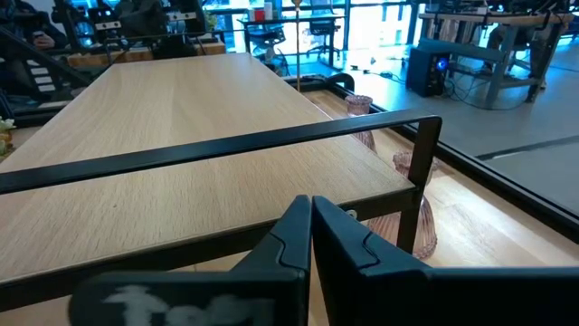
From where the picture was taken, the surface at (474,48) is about 324.3 centimeters away.
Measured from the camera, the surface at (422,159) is 12.5 centimeters away.
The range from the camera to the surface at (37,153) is 16.9 centimeters.
